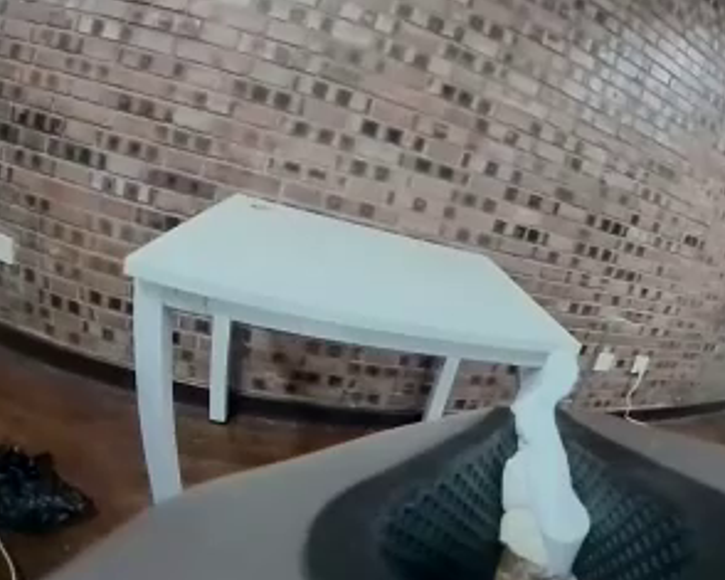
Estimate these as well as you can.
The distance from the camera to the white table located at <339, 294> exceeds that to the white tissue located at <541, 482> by 23.4 in.
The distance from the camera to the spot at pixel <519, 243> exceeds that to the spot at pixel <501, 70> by 8.4 in.
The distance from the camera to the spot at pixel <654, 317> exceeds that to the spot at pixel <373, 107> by 12.4 in.
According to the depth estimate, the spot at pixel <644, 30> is 35.2 in from the camera.
